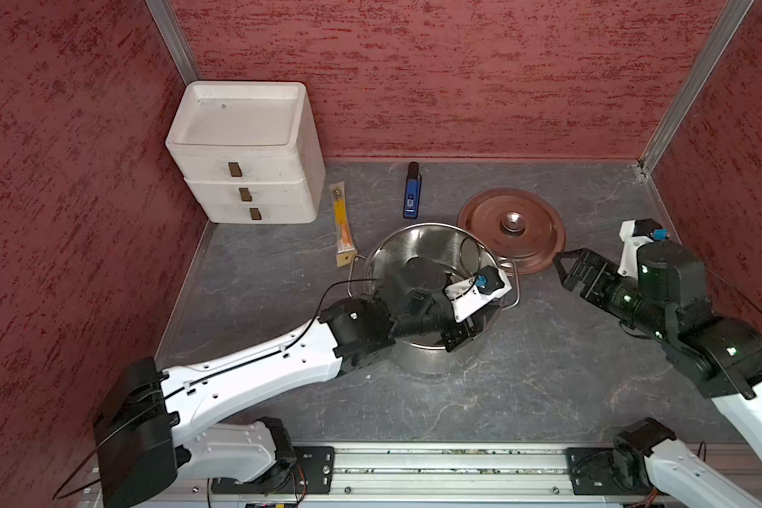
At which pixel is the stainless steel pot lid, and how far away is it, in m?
(523, 226), 1.068 m
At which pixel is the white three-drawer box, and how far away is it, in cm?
(246, 151), 91.4 cm
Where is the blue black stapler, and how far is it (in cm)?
(414, 178), 113.3 cm
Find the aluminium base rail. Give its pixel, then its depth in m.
(364, 473), 0.765 m
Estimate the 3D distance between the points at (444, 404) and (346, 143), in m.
0.726
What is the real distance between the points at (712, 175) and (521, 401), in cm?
67.8
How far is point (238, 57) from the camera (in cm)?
102.3
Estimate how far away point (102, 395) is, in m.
0.773
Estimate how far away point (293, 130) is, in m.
0.934
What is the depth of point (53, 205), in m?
0.664
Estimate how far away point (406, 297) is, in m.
0.536
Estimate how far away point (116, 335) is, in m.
0.806
